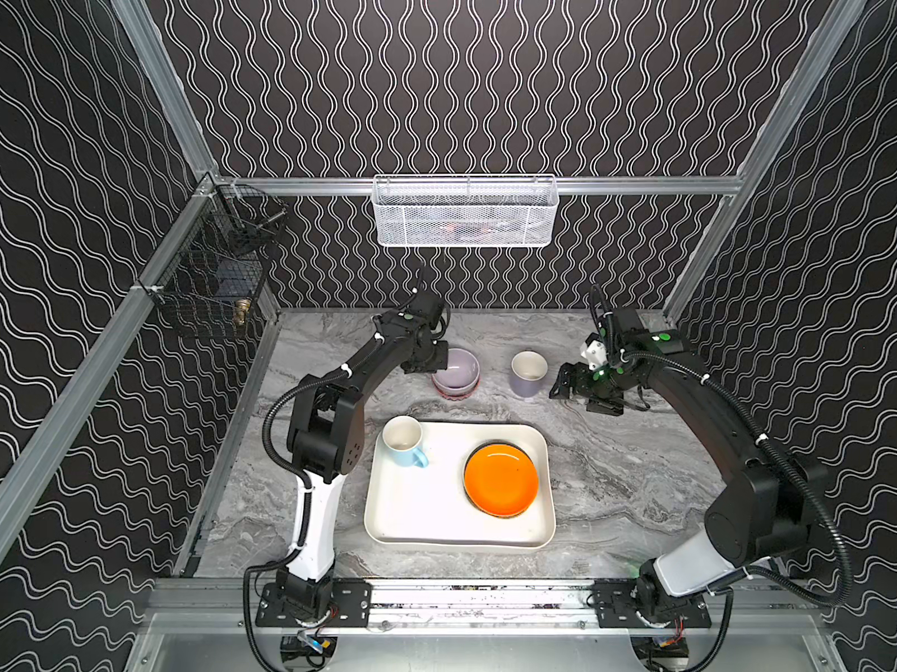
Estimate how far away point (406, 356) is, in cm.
71.9
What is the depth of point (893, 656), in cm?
61.5
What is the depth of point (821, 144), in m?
0.761
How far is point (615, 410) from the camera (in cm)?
77.7
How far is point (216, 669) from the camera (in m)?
1.134
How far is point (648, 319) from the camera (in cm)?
121.0
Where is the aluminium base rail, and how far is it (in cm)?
(405, 607), 76.8 cm
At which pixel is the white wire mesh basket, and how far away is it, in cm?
(464, 211), 61.7 cm
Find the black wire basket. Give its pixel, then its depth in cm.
(217, 273), 92.6 cm
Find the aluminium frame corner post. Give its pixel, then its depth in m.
(141, 33), 0.715 m
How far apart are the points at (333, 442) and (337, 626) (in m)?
0.397
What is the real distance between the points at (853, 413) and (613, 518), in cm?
44.2
